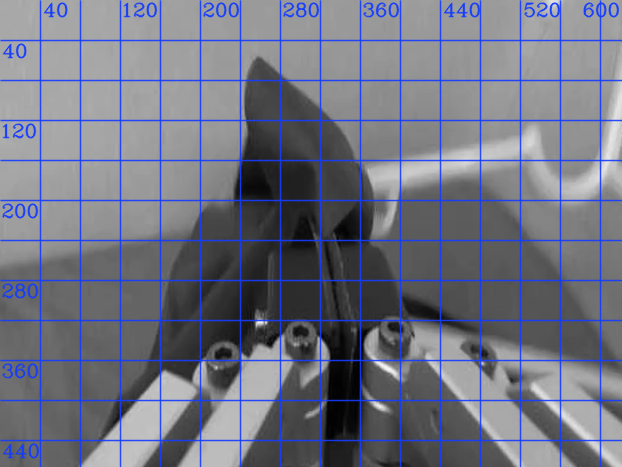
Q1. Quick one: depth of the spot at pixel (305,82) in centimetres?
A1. I'd say 53.1 centimeters.

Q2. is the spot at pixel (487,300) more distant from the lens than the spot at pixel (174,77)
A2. Yes

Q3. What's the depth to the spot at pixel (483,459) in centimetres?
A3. 6.7 centimeters or so.

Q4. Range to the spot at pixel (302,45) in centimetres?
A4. About 50.1 centimeters from the camera.

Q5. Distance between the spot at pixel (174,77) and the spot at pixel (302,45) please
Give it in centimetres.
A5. Around 16.6 centimeters.

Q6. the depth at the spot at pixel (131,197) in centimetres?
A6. Around 54.5 centimeters.

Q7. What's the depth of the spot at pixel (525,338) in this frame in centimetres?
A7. 52.1 centimeters or so.

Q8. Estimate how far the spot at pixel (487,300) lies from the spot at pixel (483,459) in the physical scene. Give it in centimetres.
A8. approx 53.5 centimeters

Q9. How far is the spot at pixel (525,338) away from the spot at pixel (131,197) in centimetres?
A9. It comes to 56.0 centimeters.

